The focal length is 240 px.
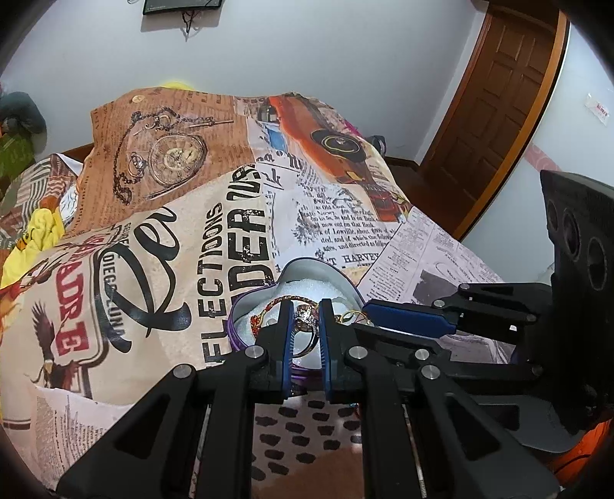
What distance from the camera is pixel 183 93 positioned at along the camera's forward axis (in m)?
0.496

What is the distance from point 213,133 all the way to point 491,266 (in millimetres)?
1322

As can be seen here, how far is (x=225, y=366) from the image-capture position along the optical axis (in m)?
0.069

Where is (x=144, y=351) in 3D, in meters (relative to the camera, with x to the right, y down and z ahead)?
(-0.128, 0.082, 0.139)

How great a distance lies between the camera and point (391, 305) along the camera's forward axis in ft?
0.440

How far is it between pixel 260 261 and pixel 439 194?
2.073 metres

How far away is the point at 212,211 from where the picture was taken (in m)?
0.251

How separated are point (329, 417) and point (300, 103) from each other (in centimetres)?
76.2

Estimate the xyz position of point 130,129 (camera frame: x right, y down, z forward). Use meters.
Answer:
(-0.367, -0.243, 0.340)

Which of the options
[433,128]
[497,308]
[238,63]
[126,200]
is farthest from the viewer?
[433,128]

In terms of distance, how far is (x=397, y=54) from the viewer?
1.130 metres

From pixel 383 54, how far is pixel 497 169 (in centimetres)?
115.5

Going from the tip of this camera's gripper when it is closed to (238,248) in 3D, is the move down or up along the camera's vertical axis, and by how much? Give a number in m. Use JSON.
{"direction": "up", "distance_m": 0.034}

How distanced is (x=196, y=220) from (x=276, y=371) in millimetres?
223

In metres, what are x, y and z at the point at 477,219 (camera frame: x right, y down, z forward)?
(0.919, -0.151, 1.030)

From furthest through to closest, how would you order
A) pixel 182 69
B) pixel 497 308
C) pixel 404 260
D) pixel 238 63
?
pixel 238 63
pixel 182 69
pixel 404 260
pixel 497 308

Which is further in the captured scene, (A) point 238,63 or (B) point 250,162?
(A) point 238,63

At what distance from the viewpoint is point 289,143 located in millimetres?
531

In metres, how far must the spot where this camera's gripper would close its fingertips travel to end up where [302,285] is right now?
0.051

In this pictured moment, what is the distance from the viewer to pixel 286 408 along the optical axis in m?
0.123

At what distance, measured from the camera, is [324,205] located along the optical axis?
0.971ft

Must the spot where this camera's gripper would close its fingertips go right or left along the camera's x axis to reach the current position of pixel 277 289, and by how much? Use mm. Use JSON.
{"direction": "left", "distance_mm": 22}

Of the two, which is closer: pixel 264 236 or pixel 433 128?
pixel 264 236

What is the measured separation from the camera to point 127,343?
140mm

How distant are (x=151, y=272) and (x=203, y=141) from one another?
344 mm

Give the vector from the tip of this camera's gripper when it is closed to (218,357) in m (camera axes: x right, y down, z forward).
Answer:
(-0.066, 0.047, 0.021)

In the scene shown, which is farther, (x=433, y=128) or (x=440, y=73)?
(x=433, y=128)
